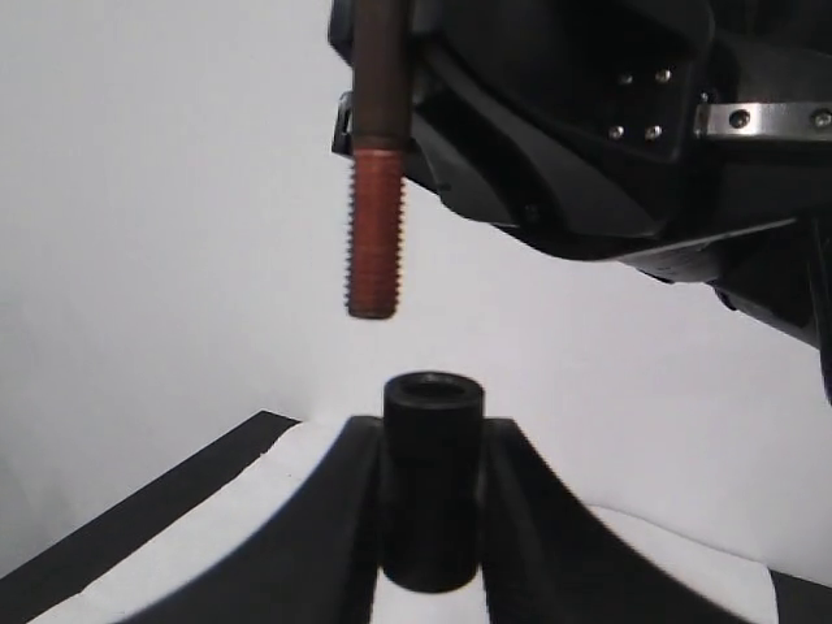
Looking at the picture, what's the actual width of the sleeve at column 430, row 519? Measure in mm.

15 millimetres.

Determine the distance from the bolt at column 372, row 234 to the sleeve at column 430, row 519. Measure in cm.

5 centimetres.

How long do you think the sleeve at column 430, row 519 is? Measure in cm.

3 centimetres.

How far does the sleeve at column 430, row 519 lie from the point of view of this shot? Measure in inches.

4 inches.

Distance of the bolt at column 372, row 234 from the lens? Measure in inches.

4 inches.

